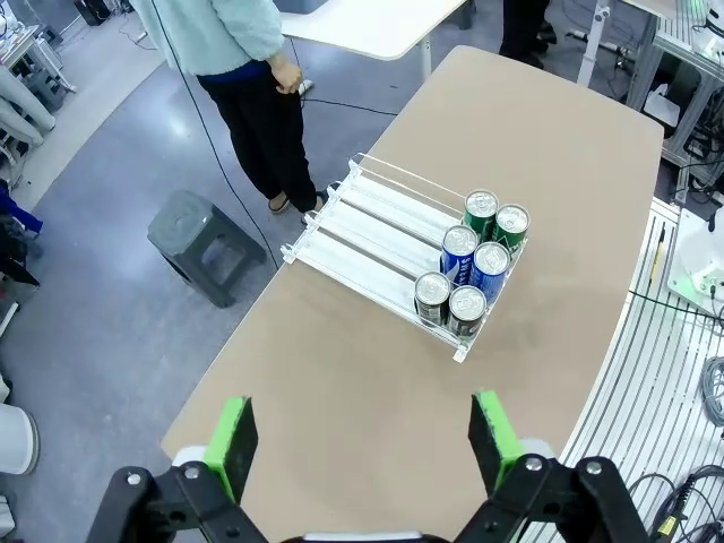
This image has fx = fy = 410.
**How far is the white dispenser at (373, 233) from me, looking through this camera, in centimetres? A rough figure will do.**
76 cm

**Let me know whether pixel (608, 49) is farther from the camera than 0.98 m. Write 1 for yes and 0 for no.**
1

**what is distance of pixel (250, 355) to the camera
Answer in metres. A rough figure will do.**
0.70 m

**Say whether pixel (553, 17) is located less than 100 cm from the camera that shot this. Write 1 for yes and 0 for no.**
0

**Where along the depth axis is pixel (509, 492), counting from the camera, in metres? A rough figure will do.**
0.09 m

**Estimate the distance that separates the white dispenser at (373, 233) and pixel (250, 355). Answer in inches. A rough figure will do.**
13 in

